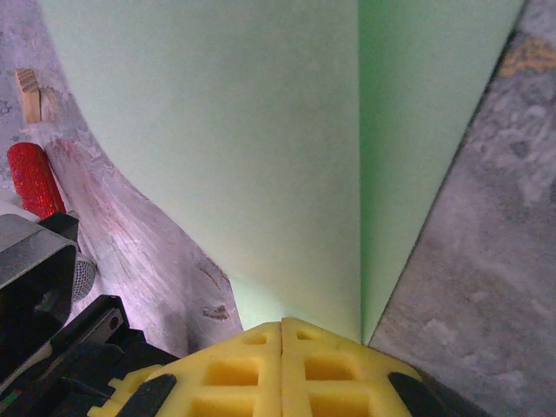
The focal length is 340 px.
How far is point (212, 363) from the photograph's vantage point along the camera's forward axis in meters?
0.07

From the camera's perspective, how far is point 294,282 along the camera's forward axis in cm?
8.6

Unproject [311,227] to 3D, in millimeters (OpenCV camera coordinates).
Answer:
(7, 4, 75)

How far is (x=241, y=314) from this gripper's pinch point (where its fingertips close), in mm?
27

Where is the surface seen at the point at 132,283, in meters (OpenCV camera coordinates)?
(-0.101, 0.052, 0.233)

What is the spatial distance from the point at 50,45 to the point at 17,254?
23.2cm

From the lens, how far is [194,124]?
95 mm

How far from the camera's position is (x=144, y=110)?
11.8 cm

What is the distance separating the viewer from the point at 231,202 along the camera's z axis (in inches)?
3.67

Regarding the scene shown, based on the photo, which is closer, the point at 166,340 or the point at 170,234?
the point at 170,234

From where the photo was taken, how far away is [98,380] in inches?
4.94

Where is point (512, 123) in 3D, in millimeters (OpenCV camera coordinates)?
(31, -11, 45)

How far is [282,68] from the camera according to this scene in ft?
0.22

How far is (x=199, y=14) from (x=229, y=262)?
0.07 metres

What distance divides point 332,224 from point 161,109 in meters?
0.07

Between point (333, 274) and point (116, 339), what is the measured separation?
142mm

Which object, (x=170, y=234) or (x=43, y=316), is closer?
(x=43, y=316)

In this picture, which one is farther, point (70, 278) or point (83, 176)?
point (83, 176)

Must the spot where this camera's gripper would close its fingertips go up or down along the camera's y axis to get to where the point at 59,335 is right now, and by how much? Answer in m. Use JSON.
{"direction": "down", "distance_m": 0.019}

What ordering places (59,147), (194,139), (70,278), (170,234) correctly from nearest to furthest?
(194,139), (70,278), (170,234), (59,147)

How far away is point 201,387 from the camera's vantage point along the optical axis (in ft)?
0.20

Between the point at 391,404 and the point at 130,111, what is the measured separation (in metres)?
0.12

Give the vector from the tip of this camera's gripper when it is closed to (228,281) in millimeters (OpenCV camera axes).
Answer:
(-19, -10, 26)

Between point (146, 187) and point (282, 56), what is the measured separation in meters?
0.09

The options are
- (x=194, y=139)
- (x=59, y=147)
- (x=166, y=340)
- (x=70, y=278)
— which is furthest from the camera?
(x=59, y=147)

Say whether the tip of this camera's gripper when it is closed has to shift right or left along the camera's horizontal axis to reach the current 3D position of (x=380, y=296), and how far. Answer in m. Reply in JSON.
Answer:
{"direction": "right", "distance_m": 0.019}

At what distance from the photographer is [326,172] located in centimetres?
6.7
